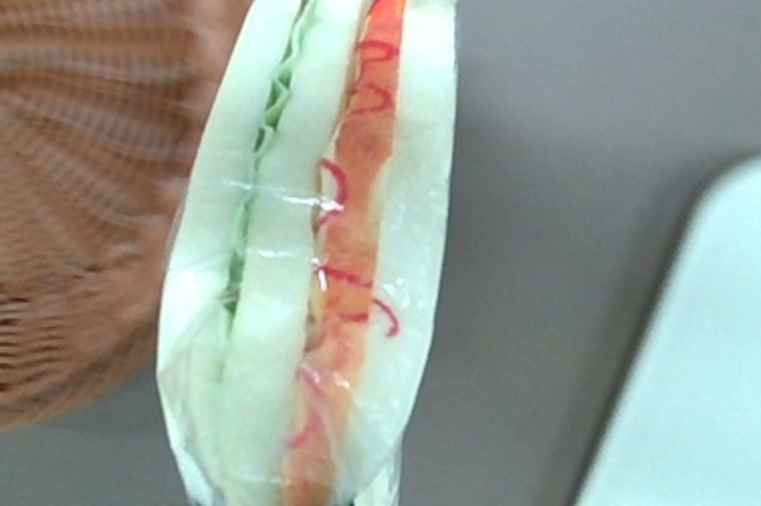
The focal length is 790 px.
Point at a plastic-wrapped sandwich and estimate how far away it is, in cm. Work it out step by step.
Pixel: (305, 263)
Endpoints: (168, 274), (433, 311)
Apparent size = √((433 - 168)² + (311 - 274)²) = 268 px
Real size ≈ 4.7 cm
Distance from the camera = focal length × real size / apparent size = 790 × 4.7 / 268 = 13.9 cm
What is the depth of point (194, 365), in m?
0.130
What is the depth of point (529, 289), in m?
0.332
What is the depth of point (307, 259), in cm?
13.7
